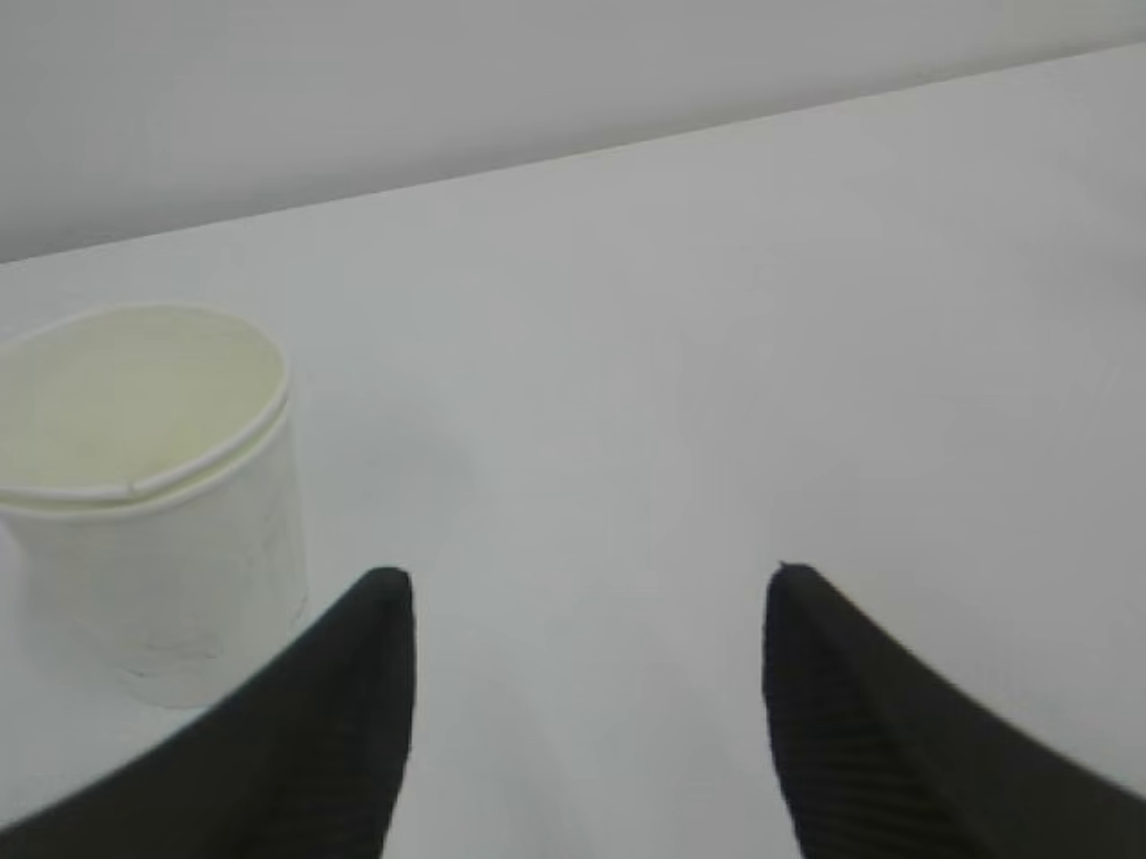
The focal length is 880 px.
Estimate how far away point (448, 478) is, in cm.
29.5
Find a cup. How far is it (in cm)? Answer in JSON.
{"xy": [151, 509], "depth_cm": 17.5}
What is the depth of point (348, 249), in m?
0.420
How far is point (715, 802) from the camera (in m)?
0.208
